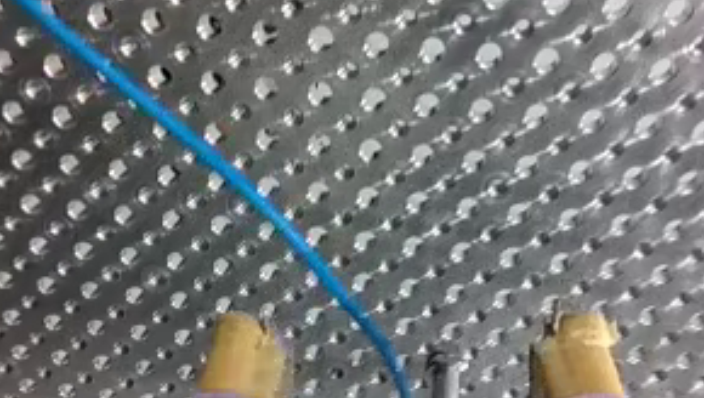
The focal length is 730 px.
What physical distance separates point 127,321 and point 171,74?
12.1 cm

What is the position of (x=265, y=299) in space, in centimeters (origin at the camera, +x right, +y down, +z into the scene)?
(-3.7, 4.4, 31.8)

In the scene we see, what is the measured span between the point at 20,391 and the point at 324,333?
158 mm

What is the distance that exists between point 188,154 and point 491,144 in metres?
0.118

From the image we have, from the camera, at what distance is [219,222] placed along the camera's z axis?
1.003 feet

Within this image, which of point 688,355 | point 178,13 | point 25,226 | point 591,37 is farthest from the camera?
point 25,226

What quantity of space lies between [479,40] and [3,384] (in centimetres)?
27.9

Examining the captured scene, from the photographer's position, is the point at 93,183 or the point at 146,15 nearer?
the point at 146,15

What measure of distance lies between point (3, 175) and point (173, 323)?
3.64 inches

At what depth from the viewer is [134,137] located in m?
0.293

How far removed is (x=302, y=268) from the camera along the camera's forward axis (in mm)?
307

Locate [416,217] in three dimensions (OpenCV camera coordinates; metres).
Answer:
(0.026, 0.007, 0.289)

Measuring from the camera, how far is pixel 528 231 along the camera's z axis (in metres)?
0.284

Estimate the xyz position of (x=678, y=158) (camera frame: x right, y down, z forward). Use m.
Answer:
(0.119, -0.015, 0.262)

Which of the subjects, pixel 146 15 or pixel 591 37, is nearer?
pixel 591 37

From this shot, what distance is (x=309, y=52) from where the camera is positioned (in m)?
0.266

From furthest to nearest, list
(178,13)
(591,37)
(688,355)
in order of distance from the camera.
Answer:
(688,355)
(178,13)
(591,37)

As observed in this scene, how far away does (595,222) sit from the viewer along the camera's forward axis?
0.911 feet

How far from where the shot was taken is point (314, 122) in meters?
0.278

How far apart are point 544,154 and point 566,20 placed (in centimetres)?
4.9

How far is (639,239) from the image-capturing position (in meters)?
0.278

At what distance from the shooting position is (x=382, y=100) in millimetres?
271

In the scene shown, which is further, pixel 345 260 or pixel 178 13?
pixel 345 260
